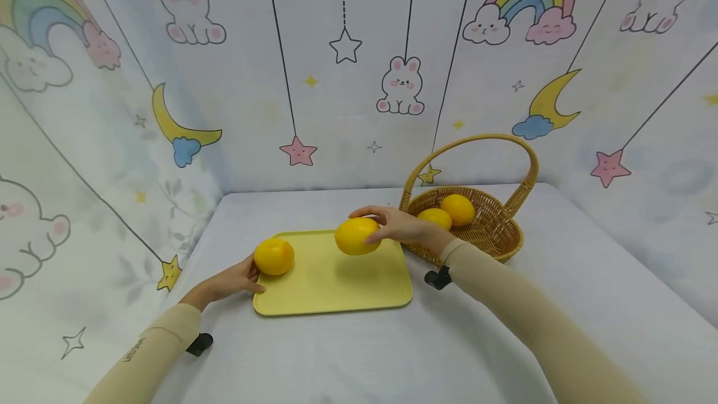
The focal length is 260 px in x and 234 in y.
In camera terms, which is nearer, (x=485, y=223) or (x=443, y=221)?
(x=443, y=221)

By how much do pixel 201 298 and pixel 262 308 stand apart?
4.47 inches

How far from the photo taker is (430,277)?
0.455 meters

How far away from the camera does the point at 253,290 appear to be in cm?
51.0

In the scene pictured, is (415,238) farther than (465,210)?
No

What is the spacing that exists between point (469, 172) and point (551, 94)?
0.291 metres

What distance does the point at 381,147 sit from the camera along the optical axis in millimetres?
737

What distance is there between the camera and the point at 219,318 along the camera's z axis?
478 millimetres

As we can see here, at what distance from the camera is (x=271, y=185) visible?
30.78 inches

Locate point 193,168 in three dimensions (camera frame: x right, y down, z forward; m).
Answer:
(-0.412, -0.095, 0.667)

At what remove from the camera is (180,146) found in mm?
615

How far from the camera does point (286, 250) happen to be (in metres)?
0.518

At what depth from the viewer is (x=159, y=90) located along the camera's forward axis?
557 mm

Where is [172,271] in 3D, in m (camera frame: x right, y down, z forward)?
(-0.377, 0.158, 0.540)

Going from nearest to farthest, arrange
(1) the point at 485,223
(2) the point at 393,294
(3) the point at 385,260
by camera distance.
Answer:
(2) the point at 393,294 < (3) the point at 385,260 < (1) the point at 485,223

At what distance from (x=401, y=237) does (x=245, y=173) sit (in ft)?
1.678

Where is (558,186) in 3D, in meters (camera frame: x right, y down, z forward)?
(0.610, -0.054, 0.798)

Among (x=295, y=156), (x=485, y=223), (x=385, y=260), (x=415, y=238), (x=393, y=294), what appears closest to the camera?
(x=415, y=238)

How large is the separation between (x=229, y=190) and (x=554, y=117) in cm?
92.4

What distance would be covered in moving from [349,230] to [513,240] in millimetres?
366

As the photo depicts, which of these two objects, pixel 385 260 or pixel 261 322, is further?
pixel 385 260

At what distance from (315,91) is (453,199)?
43.2cm

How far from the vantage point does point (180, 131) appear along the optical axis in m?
0.618
